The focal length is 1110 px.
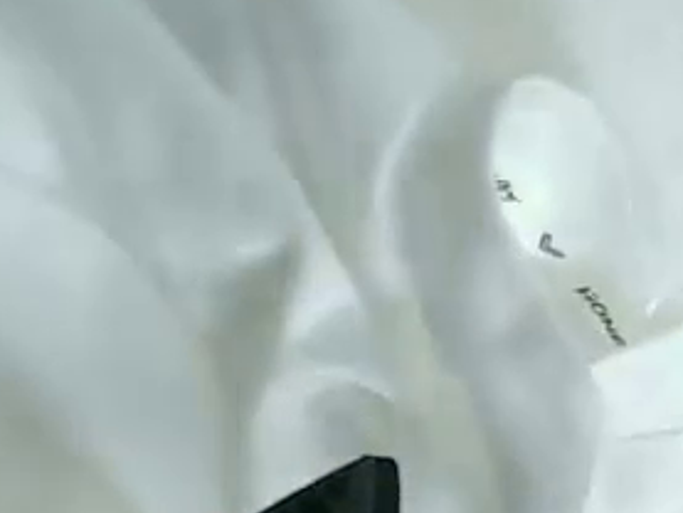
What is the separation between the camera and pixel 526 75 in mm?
191

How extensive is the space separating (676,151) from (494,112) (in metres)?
0.033

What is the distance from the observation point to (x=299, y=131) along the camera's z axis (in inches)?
7.45

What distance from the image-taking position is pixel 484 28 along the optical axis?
190 mm

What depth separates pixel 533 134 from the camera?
18.9 cm

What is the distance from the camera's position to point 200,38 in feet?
0.623

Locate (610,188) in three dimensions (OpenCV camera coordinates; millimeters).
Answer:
(47, -12, 194)

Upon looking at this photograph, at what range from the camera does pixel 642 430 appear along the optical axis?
0.204 m

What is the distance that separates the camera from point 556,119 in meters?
0.190

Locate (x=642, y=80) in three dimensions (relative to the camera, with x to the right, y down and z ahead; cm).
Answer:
(5.2, -3.0, 18.9)

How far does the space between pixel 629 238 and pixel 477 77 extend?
3.9cm

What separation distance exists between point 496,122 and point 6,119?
82 millimetres

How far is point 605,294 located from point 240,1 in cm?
8.0

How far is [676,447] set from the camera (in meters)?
0.207

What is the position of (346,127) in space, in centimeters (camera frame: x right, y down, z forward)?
(0.1, -2.2, 18.8)

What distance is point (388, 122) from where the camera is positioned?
18.9cm
